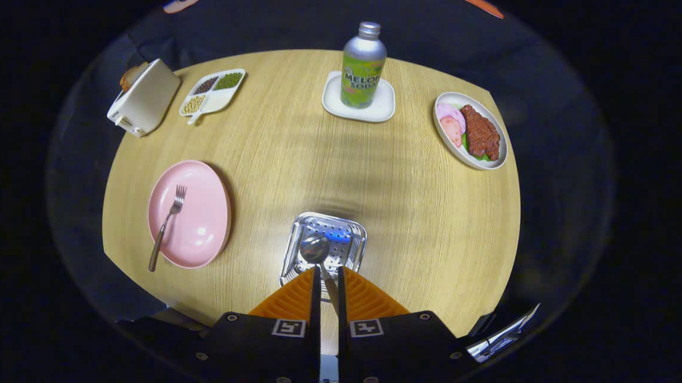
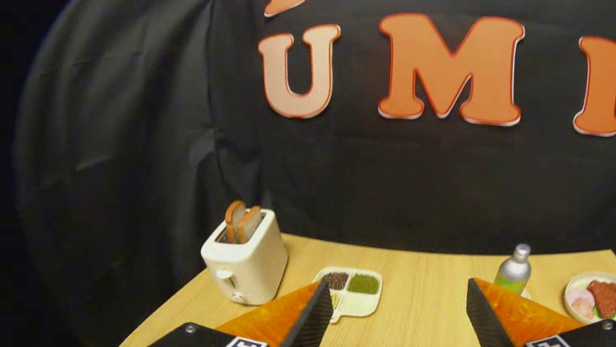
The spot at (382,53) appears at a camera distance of 590 mm.
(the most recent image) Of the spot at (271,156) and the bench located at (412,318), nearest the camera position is the bench located at (412,318).
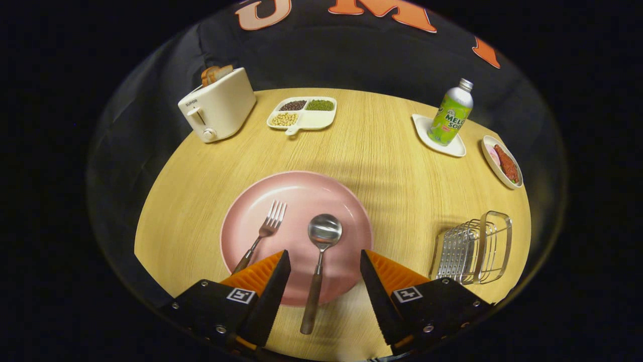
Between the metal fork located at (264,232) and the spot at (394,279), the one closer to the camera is the spot at (394,279).
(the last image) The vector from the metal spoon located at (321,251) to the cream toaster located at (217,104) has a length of 377 mm.
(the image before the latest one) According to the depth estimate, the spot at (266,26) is 751 mm from the camera.
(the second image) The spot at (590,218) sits 420 mm from the camera.
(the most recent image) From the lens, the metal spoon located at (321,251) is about 203 mm away.
